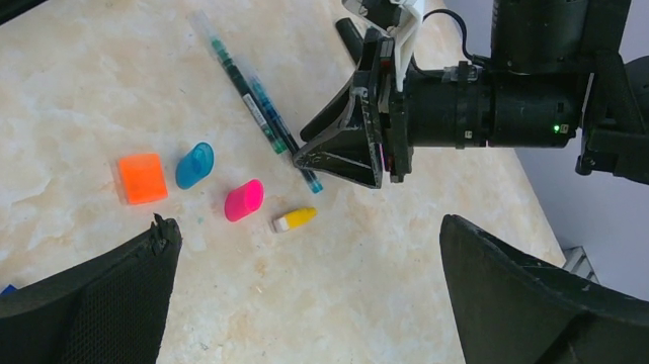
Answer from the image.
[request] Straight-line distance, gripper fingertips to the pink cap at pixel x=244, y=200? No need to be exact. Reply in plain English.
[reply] Something like 17 cm.
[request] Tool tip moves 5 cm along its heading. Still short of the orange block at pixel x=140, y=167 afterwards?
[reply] yep
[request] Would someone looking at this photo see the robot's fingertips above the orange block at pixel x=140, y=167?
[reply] Nope.
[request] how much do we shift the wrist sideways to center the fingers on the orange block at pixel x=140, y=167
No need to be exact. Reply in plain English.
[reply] Roughly 12 cm left for the orange block at pixel x=140, y=167.
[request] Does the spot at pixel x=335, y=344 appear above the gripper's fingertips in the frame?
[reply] Nope.
